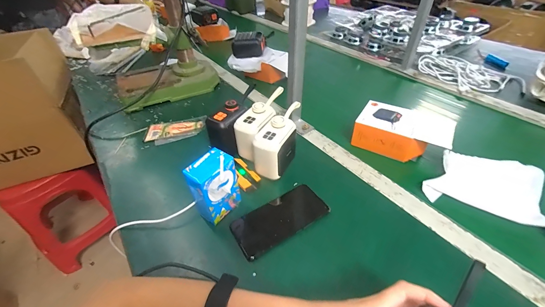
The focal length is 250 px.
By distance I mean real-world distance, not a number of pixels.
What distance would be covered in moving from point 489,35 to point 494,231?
1.35 m

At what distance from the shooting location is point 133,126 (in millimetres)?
686

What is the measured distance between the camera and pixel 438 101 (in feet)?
2.41

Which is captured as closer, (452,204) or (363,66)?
(452,204)

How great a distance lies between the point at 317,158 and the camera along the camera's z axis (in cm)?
51.8

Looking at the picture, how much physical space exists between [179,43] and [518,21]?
180.4 cm

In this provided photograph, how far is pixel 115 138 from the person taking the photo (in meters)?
0.62

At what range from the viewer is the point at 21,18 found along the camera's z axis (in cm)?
123.4

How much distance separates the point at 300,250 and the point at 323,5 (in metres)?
1.47

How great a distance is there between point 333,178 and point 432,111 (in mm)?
486

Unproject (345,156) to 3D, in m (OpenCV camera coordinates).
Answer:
(0.153, 0.007, 0.522)

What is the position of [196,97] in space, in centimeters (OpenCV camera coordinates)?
(-22.6, -16.7, 74.8)

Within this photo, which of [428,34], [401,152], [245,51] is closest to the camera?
[401,152]

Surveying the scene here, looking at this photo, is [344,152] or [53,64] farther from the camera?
[53,64]

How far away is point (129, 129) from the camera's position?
2.223ft

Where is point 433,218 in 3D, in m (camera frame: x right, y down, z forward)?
(0.259, 0.104, 0.404)

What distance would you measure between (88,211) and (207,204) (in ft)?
5.23

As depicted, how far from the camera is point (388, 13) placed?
1139 millimetres

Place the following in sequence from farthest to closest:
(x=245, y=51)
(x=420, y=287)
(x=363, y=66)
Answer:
(x=363, y=66) > (x=245, y=51) > (x=420, y=287)

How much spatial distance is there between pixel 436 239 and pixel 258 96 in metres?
0.54

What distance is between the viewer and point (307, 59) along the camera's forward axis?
1341mm

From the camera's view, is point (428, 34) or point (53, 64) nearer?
point (428, 34)

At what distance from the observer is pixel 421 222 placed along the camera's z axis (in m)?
0.40
